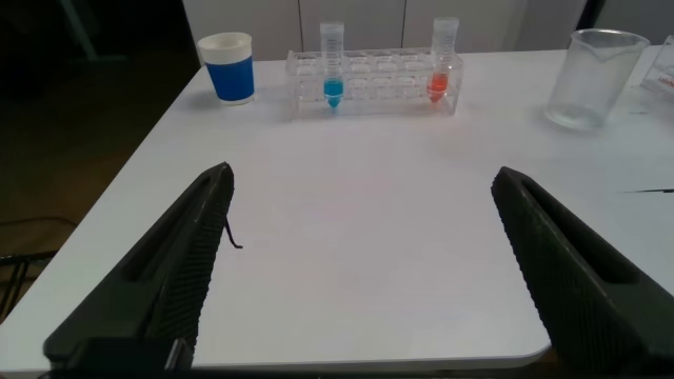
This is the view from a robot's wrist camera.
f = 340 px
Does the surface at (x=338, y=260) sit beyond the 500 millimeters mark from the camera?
Nope
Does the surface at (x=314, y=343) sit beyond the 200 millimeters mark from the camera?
Yep
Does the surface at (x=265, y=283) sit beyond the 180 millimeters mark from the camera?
Yep
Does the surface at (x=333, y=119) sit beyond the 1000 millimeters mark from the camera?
Nope
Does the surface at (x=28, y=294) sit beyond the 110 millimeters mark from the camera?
Yep
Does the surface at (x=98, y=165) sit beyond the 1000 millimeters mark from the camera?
Yep
